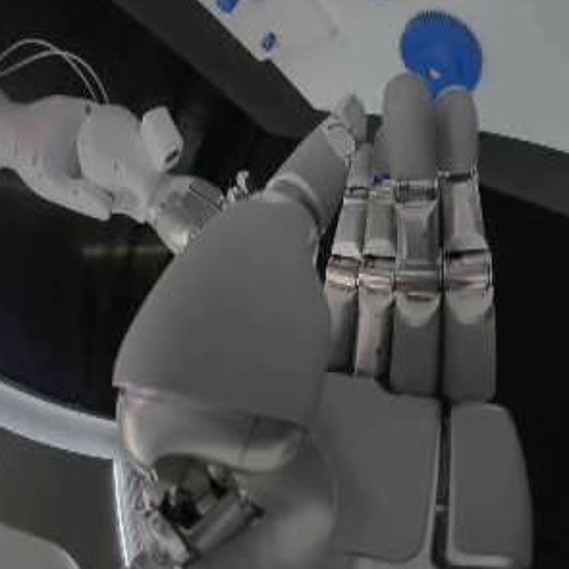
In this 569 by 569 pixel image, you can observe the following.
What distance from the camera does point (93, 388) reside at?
1487 millimetres

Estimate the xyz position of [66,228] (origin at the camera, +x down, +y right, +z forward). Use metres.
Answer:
(-0.150, -0.961, 0.933)

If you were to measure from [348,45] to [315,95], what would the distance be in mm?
112

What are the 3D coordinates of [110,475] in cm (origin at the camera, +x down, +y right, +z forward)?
(97.5, -104.4, 131.7)

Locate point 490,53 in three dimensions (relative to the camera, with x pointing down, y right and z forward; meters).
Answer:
(-0.108, 0.128, 0.103)

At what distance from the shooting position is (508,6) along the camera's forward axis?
2.78 inches

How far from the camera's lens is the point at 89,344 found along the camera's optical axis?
4.490ft

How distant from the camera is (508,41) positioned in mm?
88

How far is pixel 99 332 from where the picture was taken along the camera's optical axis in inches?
53.89

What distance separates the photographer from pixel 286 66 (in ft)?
0.871

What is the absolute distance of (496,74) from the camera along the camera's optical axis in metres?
0.113

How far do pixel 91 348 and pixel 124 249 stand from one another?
0.586 m

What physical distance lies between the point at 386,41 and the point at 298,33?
0.302ft

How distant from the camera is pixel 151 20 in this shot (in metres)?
0.353

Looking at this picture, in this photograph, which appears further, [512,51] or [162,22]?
[162,22]

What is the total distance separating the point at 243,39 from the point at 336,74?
12.3 centimetres

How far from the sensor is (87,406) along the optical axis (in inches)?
59.47

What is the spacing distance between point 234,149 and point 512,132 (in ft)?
3.833

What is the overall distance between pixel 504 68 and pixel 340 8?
4.84 inches
